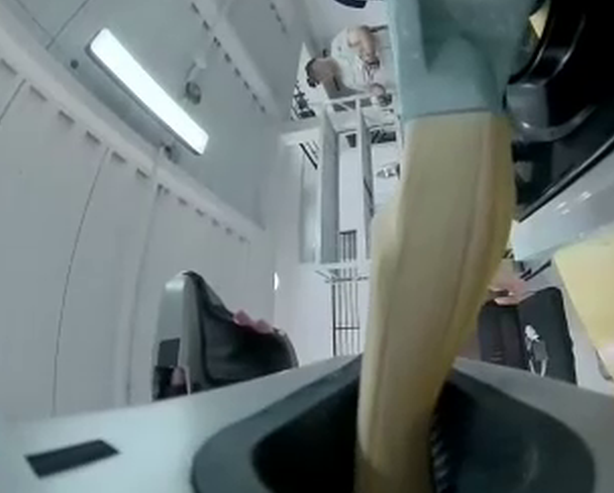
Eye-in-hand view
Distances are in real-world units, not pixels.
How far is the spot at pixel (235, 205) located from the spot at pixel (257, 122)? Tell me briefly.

Roughly 1.39 metres in a straight line.

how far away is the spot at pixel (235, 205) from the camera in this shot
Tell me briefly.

Somewhere near 3.61 metres.

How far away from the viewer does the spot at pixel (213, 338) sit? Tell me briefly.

I'd say 0.25 metres.

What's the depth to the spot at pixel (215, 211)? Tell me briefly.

Roughly 3.06 metres from the viewpoint.

